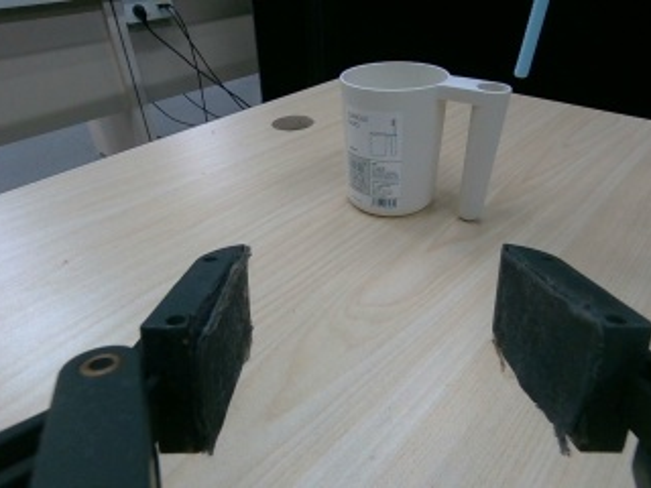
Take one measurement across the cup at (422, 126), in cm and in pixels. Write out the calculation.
Actual span ≈ 10.8 cm
Edges: (417, 211), (426, 64)
Span in pixels = sqrt((426 - 417)^2 + (211 - 64)^2) = 147 px
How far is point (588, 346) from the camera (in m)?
0.070
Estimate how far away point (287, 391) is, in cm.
21.3
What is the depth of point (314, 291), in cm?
27.1
